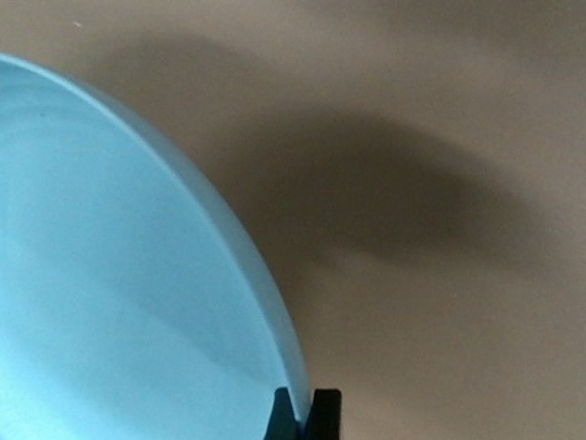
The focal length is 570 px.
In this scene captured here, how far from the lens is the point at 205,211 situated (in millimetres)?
146

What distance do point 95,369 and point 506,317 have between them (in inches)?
6.27

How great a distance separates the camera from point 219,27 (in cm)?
23.0

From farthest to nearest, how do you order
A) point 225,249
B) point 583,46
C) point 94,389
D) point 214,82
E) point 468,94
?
point 214,82 > point 94,389 > point 468,94 > point 583,46 > point 225,249

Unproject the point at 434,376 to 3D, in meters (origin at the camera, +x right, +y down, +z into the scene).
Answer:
(0.064, 0.070, 0.249)

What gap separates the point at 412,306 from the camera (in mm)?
240

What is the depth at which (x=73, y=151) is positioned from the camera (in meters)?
0.181

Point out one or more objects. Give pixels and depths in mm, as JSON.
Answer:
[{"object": "blue plate", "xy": [66, 310], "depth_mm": 214}]

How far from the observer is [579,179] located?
0.186 meters

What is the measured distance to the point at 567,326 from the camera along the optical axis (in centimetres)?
20.9

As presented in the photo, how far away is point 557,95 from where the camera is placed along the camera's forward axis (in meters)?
0.179

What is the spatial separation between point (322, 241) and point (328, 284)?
2.1cm

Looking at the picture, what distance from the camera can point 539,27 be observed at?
17.3cm

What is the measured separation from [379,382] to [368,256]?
67mm

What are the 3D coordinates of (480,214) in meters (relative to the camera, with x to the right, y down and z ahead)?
(0.071, -0.002, 0.209)

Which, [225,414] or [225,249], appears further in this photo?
[225,414]

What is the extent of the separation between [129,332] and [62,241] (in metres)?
0.039

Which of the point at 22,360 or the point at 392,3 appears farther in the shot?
the point at 22,360
